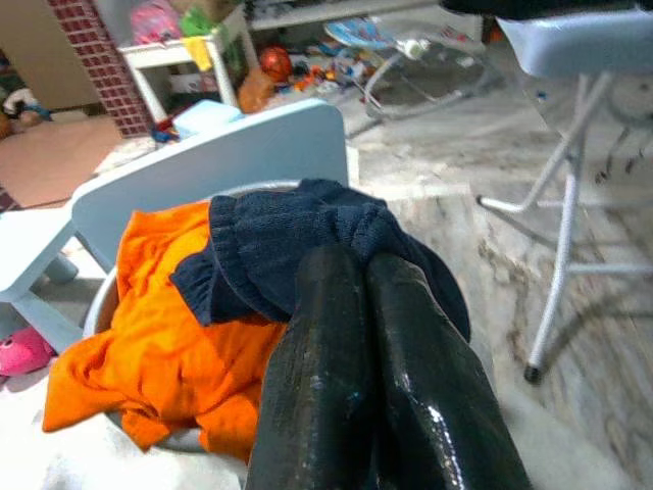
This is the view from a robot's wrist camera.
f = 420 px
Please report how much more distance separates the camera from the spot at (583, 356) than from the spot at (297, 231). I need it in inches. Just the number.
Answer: 31.1
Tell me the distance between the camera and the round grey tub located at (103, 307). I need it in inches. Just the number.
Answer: 16.6
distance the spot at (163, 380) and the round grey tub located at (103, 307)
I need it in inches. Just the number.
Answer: 6.0
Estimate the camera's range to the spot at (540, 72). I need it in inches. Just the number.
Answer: 14.8
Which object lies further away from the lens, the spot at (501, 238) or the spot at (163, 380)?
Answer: spot at (501, 238)
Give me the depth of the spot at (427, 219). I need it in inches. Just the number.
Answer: 50.9
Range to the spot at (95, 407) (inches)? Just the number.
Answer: 12.5
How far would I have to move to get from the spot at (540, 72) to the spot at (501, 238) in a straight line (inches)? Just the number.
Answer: 35.0
